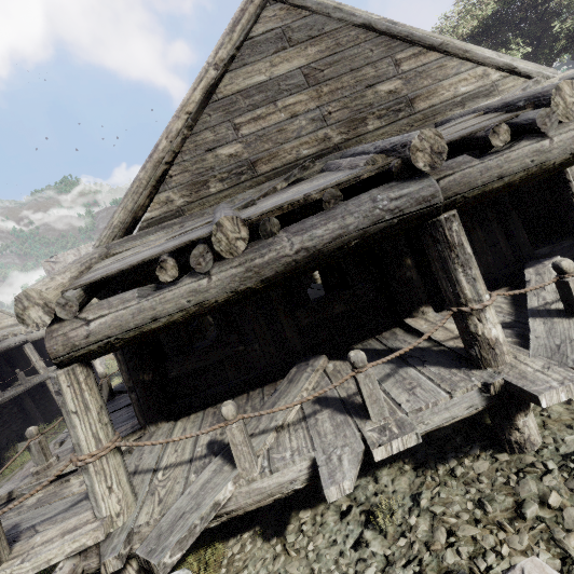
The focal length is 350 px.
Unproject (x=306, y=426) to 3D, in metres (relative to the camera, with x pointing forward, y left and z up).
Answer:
(4.14, -0.23, -1.69)

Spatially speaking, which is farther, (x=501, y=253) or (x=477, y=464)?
(x=501, y=253)

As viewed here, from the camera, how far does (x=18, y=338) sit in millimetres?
16959

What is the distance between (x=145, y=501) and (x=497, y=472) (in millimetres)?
4000

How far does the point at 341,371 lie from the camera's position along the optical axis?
5.22 m

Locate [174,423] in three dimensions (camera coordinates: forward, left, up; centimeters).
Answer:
(563, 188, -227)

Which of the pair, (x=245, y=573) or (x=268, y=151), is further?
(x=268, y=151)

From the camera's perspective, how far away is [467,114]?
17.5ft

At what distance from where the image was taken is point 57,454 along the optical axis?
19.5ft

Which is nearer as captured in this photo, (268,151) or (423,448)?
(423,448)

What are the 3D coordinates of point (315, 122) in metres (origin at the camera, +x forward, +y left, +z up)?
(6.13, -0.49, 2.88)

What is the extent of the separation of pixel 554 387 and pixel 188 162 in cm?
589

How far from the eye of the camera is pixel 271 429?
4.21 meters

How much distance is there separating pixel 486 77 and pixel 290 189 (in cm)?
437

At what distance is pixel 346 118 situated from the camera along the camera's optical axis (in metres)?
6.17

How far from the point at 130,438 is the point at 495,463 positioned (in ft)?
17.1

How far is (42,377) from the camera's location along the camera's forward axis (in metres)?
17.0

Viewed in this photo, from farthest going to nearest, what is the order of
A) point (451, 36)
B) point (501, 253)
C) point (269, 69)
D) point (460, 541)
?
point (451, 36) > point (501, 253) > point (269, 69) > point (460, 541)

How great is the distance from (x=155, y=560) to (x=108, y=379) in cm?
685

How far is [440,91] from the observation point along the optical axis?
6254 mm

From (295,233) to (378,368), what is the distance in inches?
93.4

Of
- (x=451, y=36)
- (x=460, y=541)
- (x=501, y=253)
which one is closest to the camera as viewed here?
(x=460, y=541)

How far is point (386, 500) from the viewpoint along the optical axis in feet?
13.5
